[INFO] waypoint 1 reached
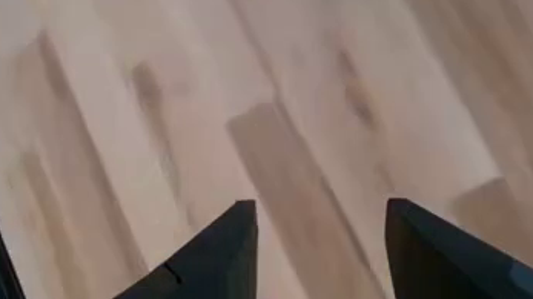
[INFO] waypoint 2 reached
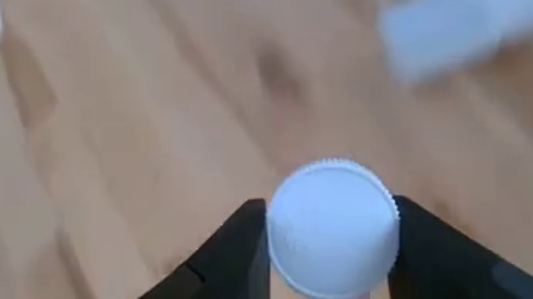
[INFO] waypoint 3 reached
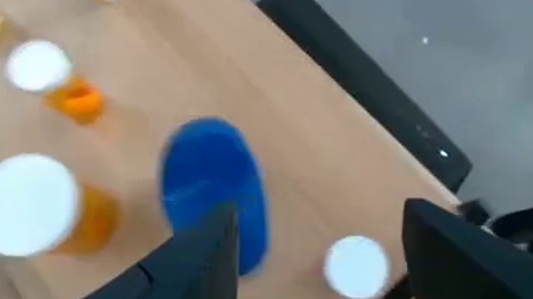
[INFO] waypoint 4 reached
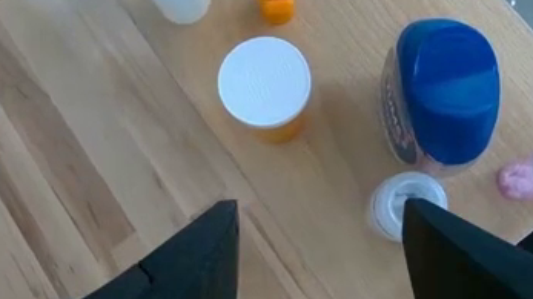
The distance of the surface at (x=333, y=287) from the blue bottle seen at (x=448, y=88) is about 5.3 inches.
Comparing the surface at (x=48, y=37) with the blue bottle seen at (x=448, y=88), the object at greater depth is the surface at (x=48, y=37).
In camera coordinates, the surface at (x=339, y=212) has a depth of 11.4 inches.
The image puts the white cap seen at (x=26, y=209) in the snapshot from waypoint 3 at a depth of 8.6 inches.
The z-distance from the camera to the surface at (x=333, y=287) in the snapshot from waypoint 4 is 11.2 inches.
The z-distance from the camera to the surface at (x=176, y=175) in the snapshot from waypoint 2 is 10.3 inches.
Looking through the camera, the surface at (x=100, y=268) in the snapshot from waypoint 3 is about 10.8 inches away.
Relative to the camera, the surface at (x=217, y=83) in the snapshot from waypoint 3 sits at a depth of 11.8 inches.
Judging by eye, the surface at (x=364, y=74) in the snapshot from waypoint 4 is 11.9 inches from the camera.
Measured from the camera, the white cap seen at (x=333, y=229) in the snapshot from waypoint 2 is 3.7 inches away.
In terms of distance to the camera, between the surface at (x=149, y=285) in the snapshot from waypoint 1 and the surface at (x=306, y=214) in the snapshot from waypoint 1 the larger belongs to the surface at (x=306, y=214) in the snapshot from waypoint 1.
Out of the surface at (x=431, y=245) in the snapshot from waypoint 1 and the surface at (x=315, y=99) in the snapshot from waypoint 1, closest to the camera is the surface at (x=431, y=245) in the snapshot from waypoint 1.
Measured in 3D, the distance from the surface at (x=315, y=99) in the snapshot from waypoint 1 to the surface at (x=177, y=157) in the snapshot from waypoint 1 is 3.8 inches.
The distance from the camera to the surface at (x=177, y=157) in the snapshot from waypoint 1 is 12.7 inches.
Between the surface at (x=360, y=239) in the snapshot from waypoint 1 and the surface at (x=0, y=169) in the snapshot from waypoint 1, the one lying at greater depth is the surface at (x=0, y=169) in the snapshot from waypoint 1.
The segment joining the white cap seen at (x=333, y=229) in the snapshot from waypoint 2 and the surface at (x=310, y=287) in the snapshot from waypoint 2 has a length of 0.5 inches.
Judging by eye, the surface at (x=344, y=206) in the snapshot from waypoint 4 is 11.4 inches from the camera.
